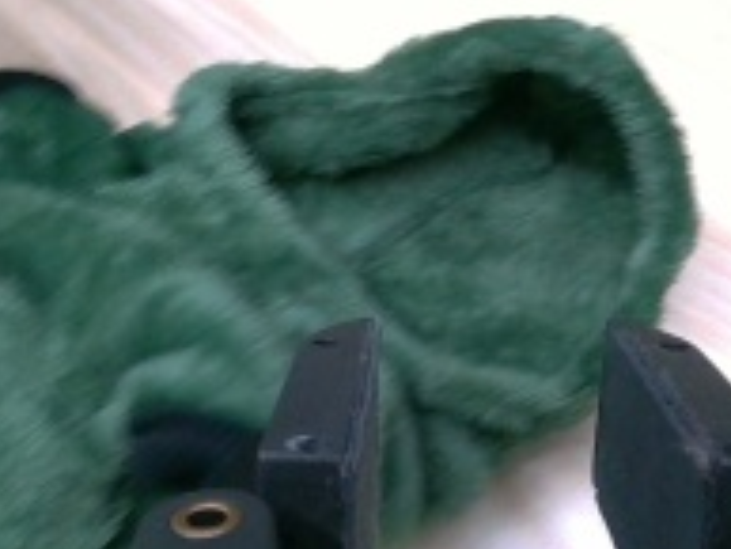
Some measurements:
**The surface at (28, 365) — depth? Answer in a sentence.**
The surface at (28, 365) sits about 166mm away.

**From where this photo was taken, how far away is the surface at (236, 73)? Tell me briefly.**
Depth: 214mm.

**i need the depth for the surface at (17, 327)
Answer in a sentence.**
The depth is 171mm.

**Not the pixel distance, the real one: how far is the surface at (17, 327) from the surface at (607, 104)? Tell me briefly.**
Looks like 141mm.

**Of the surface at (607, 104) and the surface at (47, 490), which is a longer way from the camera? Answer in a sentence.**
I think the surface at (607, 104).

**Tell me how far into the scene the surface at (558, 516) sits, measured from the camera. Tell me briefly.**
About 178mm from the camera.

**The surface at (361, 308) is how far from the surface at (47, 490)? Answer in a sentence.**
I get 71mm.

